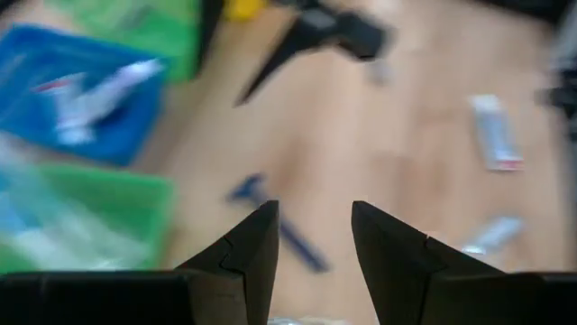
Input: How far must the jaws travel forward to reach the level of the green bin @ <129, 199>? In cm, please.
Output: 13.5 cm
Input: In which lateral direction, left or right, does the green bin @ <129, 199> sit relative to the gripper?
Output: left
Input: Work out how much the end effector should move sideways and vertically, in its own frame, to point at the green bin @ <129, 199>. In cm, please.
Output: 15.4 cm to the left, then 6.0 cm down
